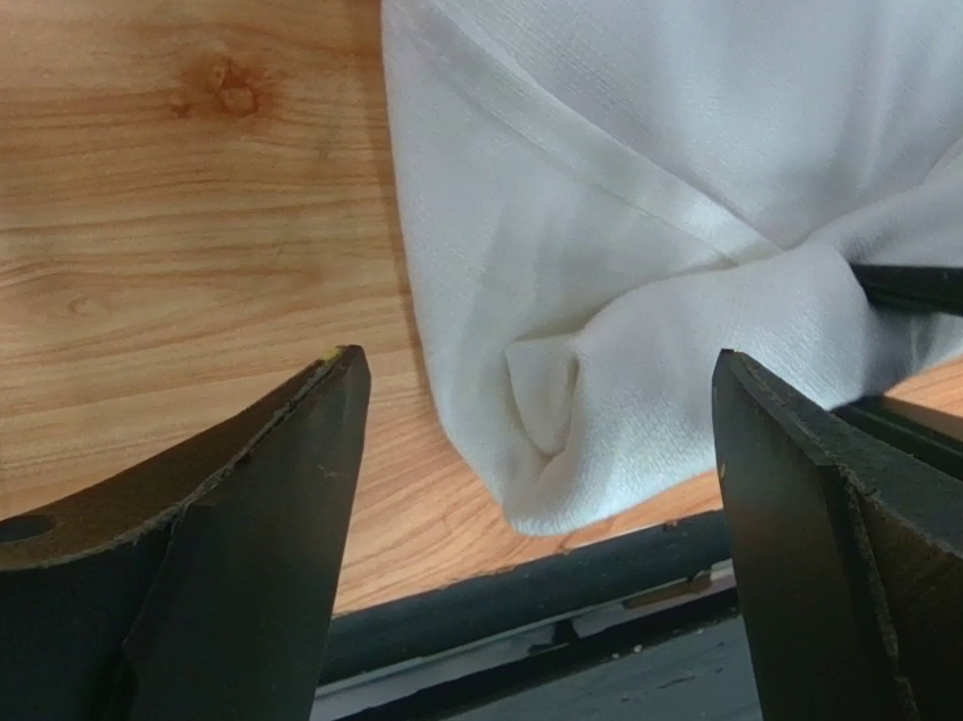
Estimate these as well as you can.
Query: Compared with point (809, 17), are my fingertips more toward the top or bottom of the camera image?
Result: The fingertips are closer to the bottom edge than point (809, 17).
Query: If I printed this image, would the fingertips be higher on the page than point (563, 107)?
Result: No.
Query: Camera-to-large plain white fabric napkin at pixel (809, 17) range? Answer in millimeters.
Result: About 183 mm from the camera.
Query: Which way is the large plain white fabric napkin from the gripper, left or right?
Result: Looks like right.
